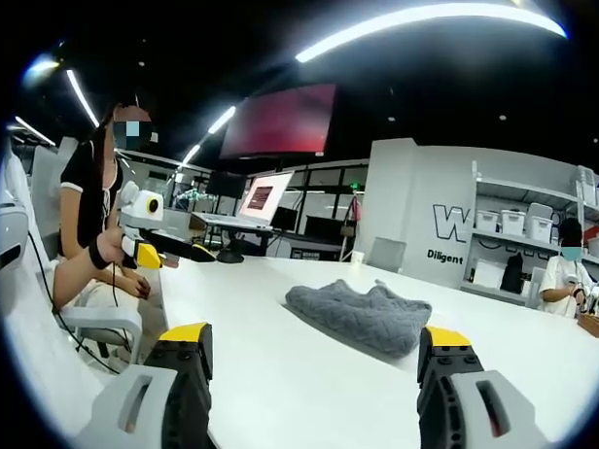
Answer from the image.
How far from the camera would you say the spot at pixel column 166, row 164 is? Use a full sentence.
The camera depth at the spot at pixel column 166, row 164 is 500 cm.
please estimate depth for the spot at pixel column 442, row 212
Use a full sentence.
The camera is separated from the spot at pixel column 442, row 212 by 228 cm.
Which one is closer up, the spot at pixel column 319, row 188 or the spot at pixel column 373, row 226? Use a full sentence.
In the depth comparison of the spot at pixel column 319, row 188 and the spot at pixel column 373, row 226, the closer one is the spot at pixel column 373, row 226.
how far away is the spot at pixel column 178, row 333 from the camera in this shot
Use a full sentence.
The distance from the camera to the spot at pixel column 178, row 333 comes out to 8 cm.
